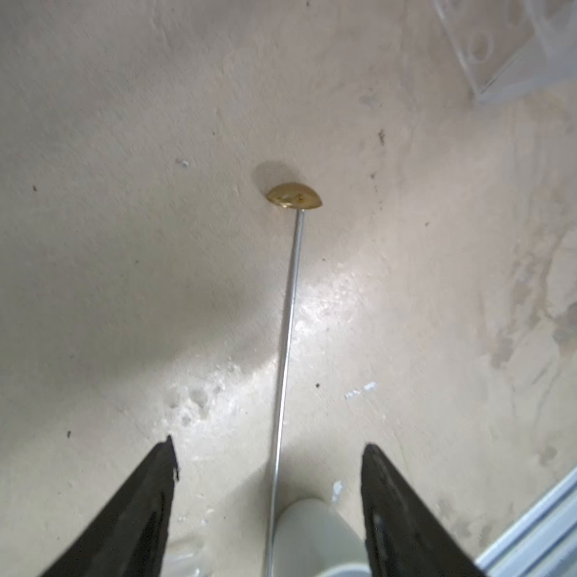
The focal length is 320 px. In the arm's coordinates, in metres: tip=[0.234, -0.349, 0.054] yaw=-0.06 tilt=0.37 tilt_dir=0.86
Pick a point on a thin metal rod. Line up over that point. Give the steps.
Thin metal rod: pixel (286, 325)
Spot straight below the gripper: (242, 392)
Gap right in the picture ≈ 0.018 m
Gap up in the picture ≈ 0.026 m
Picture right, in the arm's axes = (cos(yaw), sin(yaw)) = (cos(-0.06), sin(-0.06)) = (0.998, -0.060)
Picture up, in the arm's axes = (-sin(yaw), cos(yaw)) = (0.060, 0.998)
Move = gap right × picture right + gap up × picture up = 0.018 × (0.998, -0.060) + 0.026 × (0.060, 0.998) = (0.020, 0.025) m
Goal = tip + move = (0.234, -0.349) + (0.020, 0.025) = (0.254, -0.324) m
Distance to move = √(0.020² + 0.025²) = 0.032 m
Lined up before moving (within 0.02 m)? 0.032 ≥ 0.02, so no
